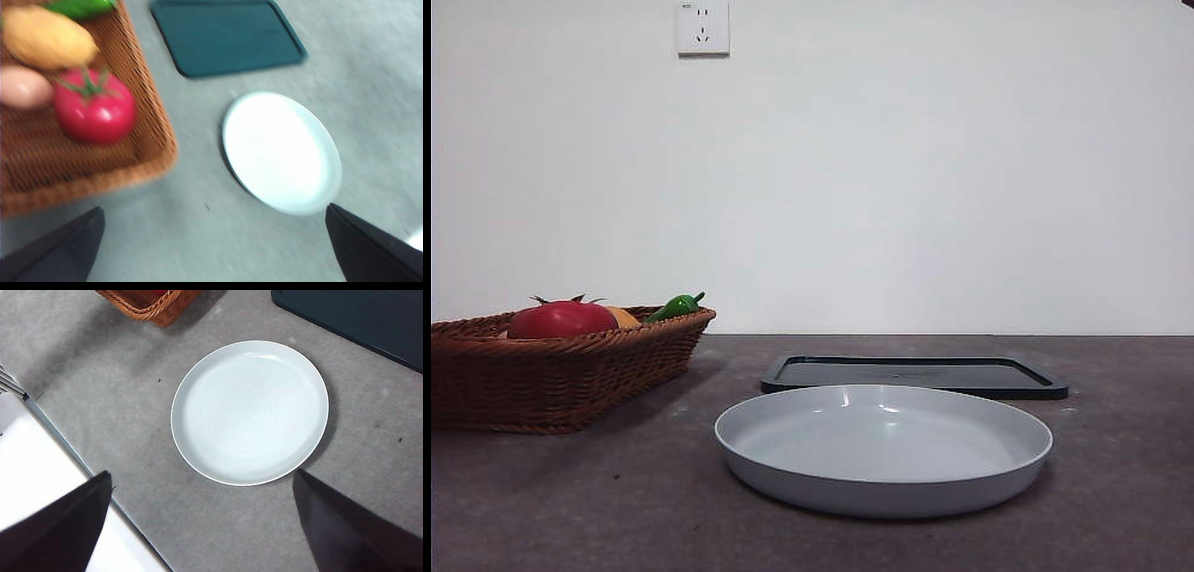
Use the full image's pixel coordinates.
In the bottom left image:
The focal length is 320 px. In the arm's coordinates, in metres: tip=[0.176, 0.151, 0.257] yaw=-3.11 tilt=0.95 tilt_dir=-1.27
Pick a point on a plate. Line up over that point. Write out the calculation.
Plate: at (249, 412)
Going straight down, the gripper lands at: (284, 548)
Gap right in the image: about -0.022 m
Gap up in the image: about 0.149 m
Image right, in the arm's axes = (cos(yaw), sin(yaw)) = (cos(-3.11), sin(-3.11)) = (-1.000, -0.032)
Image up, in the arm's axes = (-sin(yaw), cos(yaw)) = (0.032, -1.000)
Move = gap right * image right + gap up * image up = -0.022 * (-1.000, -0.032) + 0.149 * (0.032, -1.000) = (0.027, -0.148) m
Goal = tip + move = (0.176, 0.151) + (0.027, -0.148) = (0.203, 0.003) m
Length of the move = sqrt(0.027^2 + (-0.148)^2) = 0.150 m
Lined up already (within 0.02 m)? 0.150 >= 0.02, so no
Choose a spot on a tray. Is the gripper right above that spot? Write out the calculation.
Tray: at (359, 292)
Going straight down, the gripper lands at: (284, 548)
Gap right in the image: about 0.129 m
Gap up in the image: about 0.290 m
Image right, in the arm's axes = (cos(yaw), sin(yaw)) = (cos(-3.11), sin(-3.11)) = (-1.000, -0.032)
Image up, in the arm's axes = (-sin(yaw), cos(yaw)) = (0.032, -1.000)
Move = gap right * image right + gap up * image up = 0.129 * (-1.000, -0.032) + 0.290 * (0.032, -1.000) = (-0.120, -0.294) m
Goal = tip + move = (0.176, 0.151) + (-0.120, -0.294) = (0.056, -0.143) m
Length of the move = sqrt((-0.120)^2 + (-0.294)^2) = 0.318 m
Lined up (within 0.02 m)? 0.318 >= 0.02, so no
